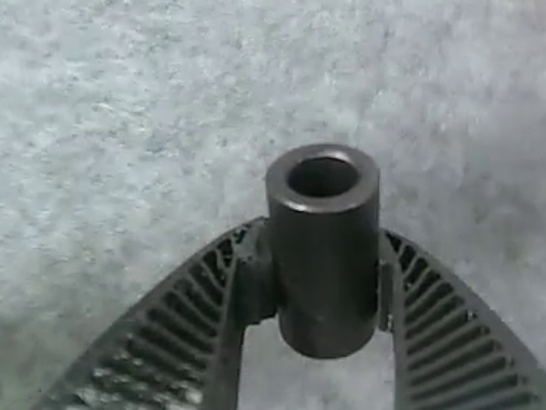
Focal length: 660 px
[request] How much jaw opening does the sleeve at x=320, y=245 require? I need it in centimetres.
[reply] It measures about 1.9 centimetres.
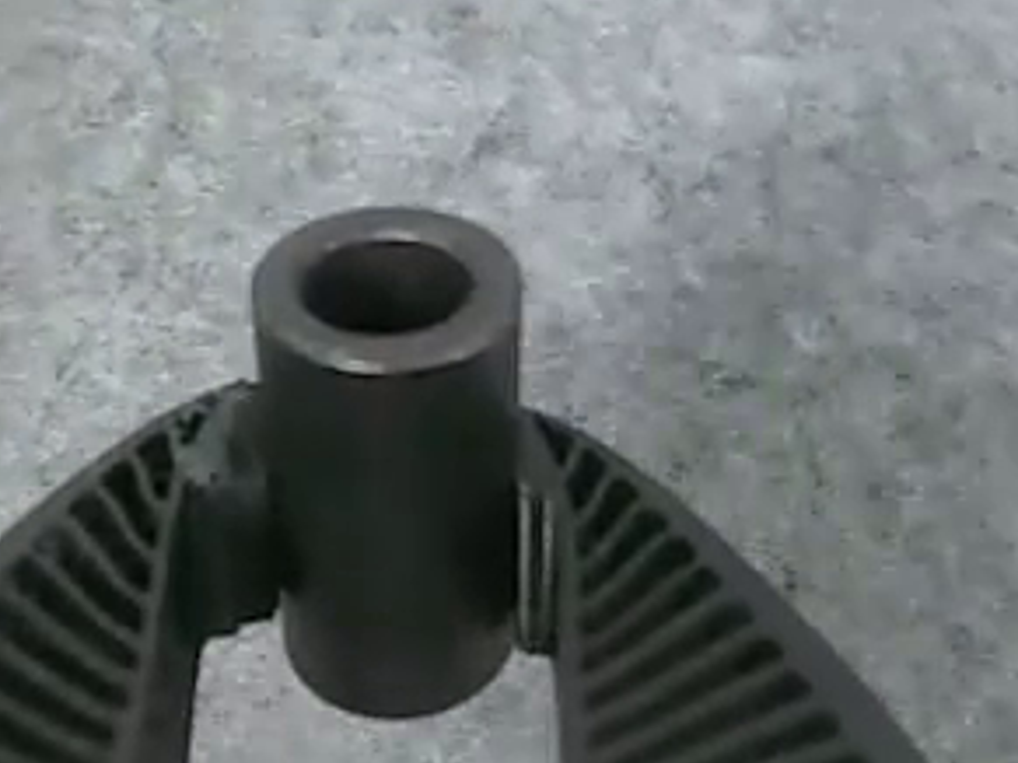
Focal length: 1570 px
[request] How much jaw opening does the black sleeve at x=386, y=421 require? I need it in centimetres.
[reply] It measures about 1.9 centimetres.
